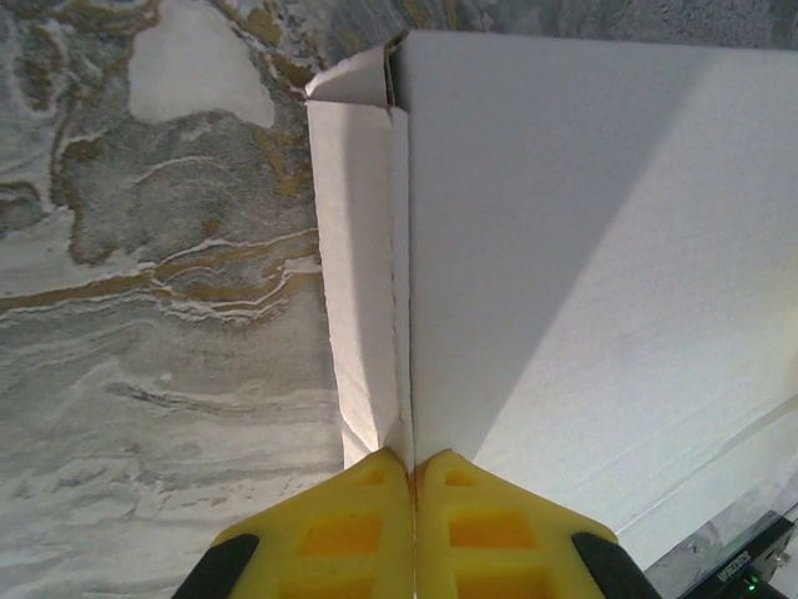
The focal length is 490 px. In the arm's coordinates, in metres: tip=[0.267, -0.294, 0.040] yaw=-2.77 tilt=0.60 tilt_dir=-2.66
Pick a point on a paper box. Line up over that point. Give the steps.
Paper box: at (557, 219)
Where the gripper would land: (366, 435)
Error right in the picture ≈ 0.031 m
Error up in the picture ≈ 0.047 m
Picture right, in the arm's axes = (cos(yaw), sin(yaw)) = (cos(-2.77), sin(-2.77)) = (-0.932, -0.363)
Picture up, in the arm's axes = (-sin(yaw), cos(yaw)) = (0.363, -0.932)
Move = error right * picture right + error up * picture up = 0.031 * (-0.932, -0.363) + 0.047 * (0.363, -0.932) = (-0.012, -0.055) m
Goal = tip + move = (0.267, -0.294) + (-0.012, -0.055) = (0.255, -0.349) m
Distance to move = sqrt((-0.012)^2 + (-0.055)^2) = 0.056 m
Lined up to begin with (within 0.02 m)? 0.056 >= 0.02, so no
